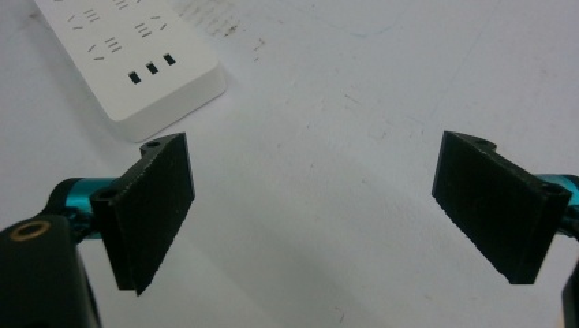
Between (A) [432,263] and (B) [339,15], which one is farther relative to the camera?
(B) [339,15]

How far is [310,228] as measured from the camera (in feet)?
0.636

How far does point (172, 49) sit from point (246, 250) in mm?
157

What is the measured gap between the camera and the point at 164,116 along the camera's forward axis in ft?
0.709

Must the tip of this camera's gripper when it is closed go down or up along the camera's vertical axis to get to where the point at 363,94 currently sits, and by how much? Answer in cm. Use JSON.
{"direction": "up", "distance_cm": 6.2}

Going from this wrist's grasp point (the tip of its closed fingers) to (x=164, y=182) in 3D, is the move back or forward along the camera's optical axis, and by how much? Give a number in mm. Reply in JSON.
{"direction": "back", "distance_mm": 26}

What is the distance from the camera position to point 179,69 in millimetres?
215

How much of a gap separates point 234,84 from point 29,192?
165mm

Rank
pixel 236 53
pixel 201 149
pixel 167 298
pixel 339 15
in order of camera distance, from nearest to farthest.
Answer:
pixel 167 298 → pixel 201 149 → pixel 236 53 → pixel 339 15

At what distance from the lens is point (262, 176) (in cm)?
21.0

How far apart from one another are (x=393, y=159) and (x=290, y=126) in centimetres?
8.1

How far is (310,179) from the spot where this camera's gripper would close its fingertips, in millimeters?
97

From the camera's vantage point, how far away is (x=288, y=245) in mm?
189

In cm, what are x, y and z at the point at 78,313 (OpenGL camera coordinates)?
(-3.1, -2.2, -4.4)

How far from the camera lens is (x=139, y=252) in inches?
2.89

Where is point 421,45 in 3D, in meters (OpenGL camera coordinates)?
(0.119, 0.106, -0.266)

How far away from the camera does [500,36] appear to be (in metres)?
0.272

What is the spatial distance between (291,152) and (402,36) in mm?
158

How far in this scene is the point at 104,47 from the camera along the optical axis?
0.225 m

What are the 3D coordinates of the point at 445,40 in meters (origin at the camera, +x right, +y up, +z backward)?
(0.143, 0.113, -0.269)

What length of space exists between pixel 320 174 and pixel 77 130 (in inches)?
7.44

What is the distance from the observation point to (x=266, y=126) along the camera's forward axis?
8.98 inches

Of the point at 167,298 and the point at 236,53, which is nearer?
the point at 167,298

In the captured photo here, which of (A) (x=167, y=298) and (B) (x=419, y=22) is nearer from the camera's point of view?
(A) (x=167, y=298)

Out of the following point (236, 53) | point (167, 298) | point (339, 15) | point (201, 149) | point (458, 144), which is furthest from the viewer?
point (339, 15)

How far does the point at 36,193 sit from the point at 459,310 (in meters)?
0.285

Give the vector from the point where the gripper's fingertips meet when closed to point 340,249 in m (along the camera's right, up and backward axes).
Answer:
(0.024, -0.048, -0.076)
